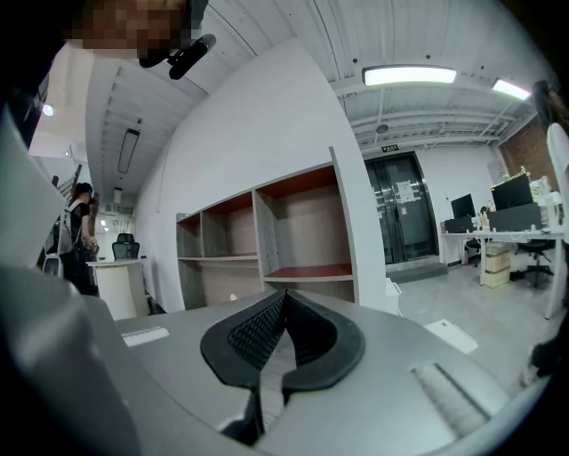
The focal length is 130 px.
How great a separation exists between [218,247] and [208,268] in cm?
22.5

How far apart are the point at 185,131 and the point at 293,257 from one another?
5.914ft

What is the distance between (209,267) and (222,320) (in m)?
0.756

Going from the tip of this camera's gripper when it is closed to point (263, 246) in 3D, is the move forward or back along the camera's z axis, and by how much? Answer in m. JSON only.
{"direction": "forward", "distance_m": 0.291}

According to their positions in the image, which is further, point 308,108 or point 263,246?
point 308,108

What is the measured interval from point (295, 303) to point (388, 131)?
3.183 meters

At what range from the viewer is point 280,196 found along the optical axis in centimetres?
48.6

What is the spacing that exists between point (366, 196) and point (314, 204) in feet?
0.561

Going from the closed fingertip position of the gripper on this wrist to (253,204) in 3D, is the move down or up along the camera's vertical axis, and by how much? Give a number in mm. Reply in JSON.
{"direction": "up", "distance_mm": 116}

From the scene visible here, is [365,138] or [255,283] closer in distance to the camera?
[255,283]

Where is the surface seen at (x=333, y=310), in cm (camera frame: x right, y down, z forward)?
(3.0, 5.4, 7.4)

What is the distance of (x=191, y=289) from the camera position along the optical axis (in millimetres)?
652

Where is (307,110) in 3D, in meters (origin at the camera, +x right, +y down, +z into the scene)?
(0.092, -0.504, 0.482)

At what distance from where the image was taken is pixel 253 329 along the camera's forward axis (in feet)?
0.224

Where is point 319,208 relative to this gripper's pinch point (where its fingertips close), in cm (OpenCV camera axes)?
(11.8, -10.8, 33.2)

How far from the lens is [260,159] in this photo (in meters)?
0.567

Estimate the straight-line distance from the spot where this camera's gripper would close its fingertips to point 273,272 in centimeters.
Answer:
32.0

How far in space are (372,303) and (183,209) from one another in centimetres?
123.3

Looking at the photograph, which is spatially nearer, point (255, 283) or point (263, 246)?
point (263, 246)

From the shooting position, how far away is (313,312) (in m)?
0.075

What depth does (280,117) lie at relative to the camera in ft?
1.775

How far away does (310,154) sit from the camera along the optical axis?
464 millimetres

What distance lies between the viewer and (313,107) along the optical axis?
470 mm

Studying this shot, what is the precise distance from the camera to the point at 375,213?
35.9 centimetres

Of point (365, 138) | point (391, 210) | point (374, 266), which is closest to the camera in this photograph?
point (374, 266)

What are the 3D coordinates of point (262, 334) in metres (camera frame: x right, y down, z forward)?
(-0.016, 0.073, 0.075)

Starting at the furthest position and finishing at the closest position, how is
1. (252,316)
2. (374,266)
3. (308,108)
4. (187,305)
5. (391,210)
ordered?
(391,210) > (187,305) > (308,108) > (374,266) > (252,316)
